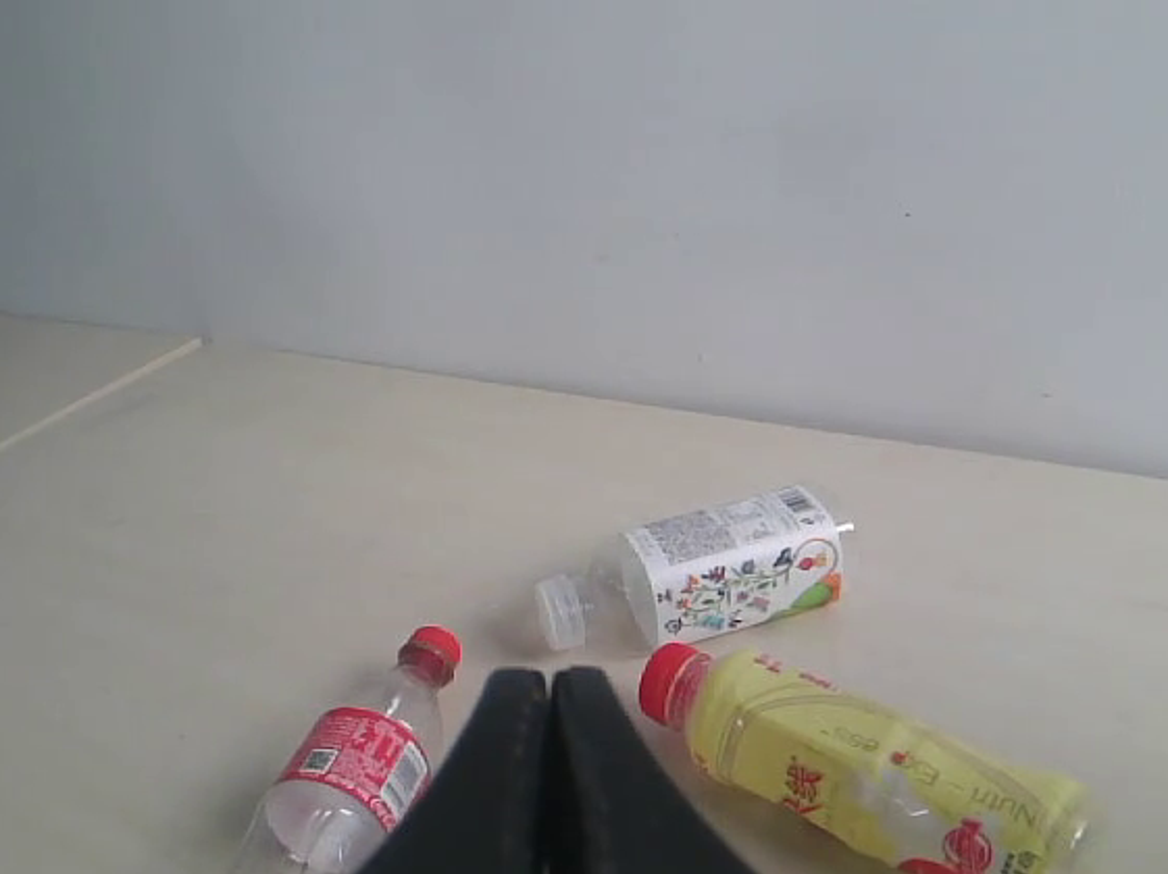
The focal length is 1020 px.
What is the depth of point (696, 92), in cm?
71.4
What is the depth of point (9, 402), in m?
1.05
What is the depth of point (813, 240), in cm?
73.0
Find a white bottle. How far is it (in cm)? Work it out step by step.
Pixel: (704, 573)
Opposite edges: (540, 617), (838, 538)
Size in pixels = √((838 - 540)² + (617 - 538)²) = 308 px
Actual size ≈ 17.2 cm
Depth = focal length · actual size / size in pixels = 1020 · 17.2 / 308 = 57.0 cm
